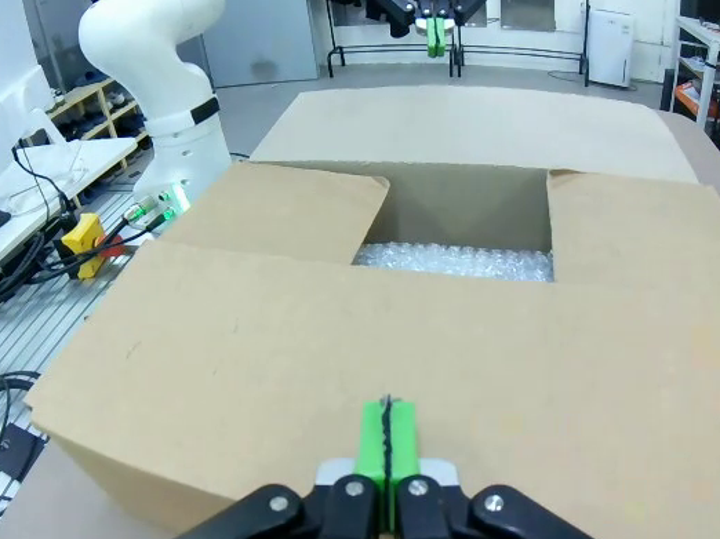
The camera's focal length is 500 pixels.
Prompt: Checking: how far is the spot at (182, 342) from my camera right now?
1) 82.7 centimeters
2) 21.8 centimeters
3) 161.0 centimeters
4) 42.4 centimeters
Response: 2) 21.8 centimeters

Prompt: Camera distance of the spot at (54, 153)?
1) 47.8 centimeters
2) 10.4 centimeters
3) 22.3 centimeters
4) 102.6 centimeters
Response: 4) 102.6 centimeters

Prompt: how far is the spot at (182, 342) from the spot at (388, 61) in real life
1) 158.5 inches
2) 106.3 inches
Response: 1) 158.5 inches

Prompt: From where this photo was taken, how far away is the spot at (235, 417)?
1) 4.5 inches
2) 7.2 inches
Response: 2) 7.2 inches

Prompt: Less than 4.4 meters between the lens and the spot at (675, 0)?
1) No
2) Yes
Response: 2) Yes

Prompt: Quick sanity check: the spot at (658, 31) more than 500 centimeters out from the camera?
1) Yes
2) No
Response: 2) No

